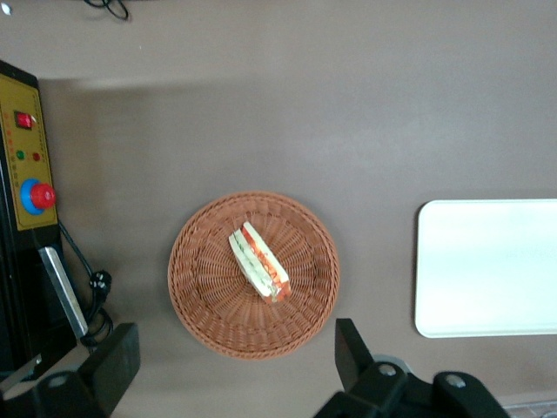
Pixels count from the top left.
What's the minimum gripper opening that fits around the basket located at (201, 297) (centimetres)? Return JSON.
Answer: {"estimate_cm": 29.3}
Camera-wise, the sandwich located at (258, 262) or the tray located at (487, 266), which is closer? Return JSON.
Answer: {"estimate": "sandwich"}
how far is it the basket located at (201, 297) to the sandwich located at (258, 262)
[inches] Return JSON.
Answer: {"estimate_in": 6.0}
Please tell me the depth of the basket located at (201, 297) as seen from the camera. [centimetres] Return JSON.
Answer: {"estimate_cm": 61.3}
